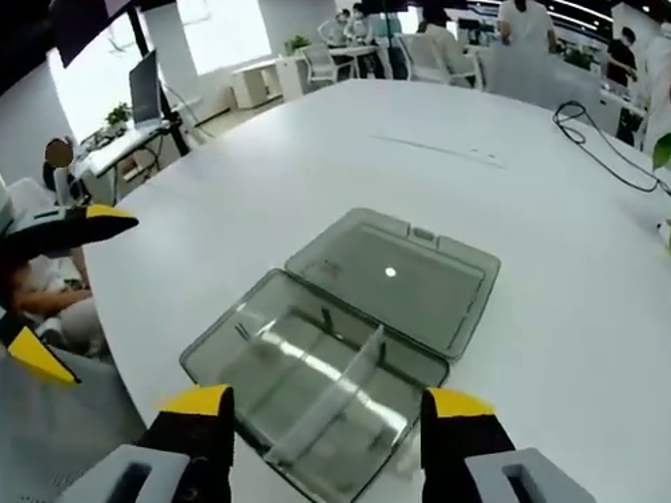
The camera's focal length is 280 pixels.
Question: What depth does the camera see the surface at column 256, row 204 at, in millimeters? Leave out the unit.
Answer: 405

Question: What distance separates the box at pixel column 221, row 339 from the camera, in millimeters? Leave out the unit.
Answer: 205

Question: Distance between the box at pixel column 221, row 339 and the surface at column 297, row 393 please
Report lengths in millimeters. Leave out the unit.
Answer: 74

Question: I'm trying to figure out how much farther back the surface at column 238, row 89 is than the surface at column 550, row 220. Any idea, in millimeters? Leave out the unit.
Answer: 3607

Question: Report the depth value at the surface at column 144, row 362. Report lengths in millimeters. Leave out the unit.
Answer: 229

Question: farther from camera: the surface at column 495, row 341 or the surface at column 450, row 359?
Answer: surface at column 495, row 341

